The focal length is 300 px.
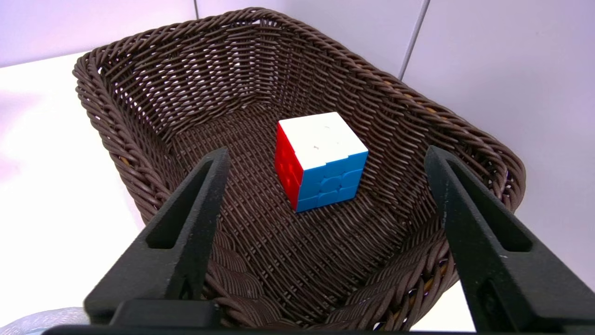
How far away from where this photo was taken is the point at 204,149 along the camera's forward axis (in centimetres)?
35.2

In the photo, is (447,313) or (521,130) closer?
(521,130)

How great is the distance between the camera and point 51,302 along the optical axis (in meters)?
0.219

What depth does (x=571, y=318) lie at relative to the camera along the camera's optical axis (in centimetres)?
6.5

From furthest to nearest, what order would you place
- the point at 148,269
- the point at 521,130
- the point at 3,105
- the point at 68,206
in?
the point at 3,105 > the point at 68,206 > the point at 521,130 > the point at 148,269

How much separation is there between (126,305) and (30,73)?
0.514m

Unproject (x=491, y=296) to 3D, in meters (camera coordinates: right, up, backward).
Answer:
(0.053, -0.034, -0.082)

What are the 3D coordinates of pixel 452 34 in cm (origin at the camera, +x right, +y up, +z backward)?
(12.1, 10.9, -23.8)

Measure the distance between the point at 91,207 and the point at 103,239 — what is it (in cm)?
3.9

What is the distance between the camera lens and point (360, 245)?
286mm

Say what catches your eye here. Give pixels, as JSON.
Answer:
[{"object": "puzzle cube", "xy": [320, 160]}]

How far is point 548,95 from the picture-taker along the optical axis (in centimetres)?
20.2

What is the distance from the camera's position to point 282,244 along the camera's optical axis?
0.918 ft

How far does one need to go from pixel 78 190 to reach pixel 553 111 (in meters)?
0.398

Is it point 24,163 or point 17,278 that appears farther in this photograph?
point 24,163

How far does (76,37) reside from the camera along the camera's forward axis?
1.485 feet

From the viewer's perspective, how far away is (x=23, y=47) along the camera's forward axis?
42.1 centimetres
